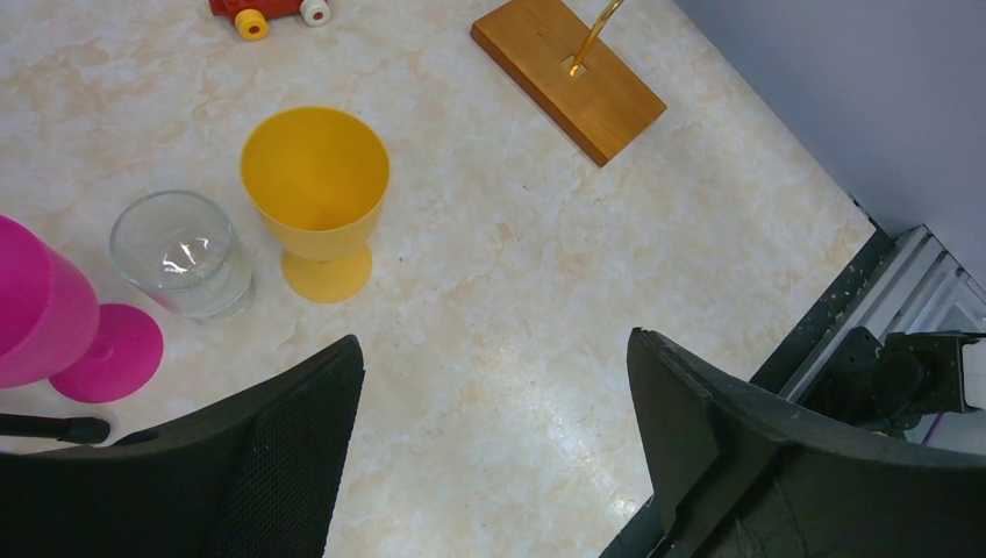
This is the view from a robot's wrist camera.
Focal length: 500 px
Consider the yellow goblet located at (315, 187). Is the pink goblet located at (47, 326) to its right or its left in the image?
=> left
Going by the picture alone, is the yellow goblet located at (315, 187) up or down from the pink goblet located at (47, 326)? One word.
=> up
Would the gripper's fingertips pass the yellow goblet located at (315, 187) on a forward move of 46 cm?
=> yes
